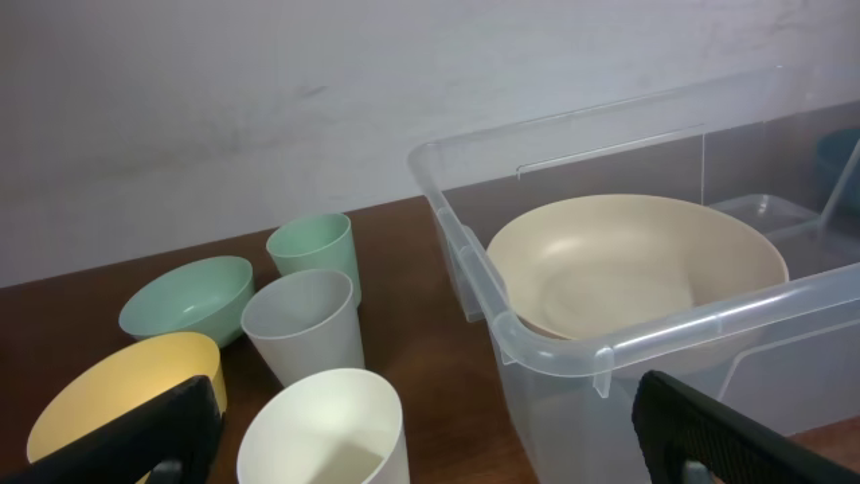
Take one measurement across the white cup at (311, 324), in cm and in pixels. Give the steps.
Actual size: about 6.9 cm
Edge pixels: (252, 339), (356, 313)
Size in the image = sqrt((356 - 252)^2 + (339 - 313)^2) = 107 px
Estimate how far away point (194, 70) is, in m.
0.52
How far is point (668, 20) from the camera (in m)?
0.58
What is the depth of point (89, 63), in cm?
50.1
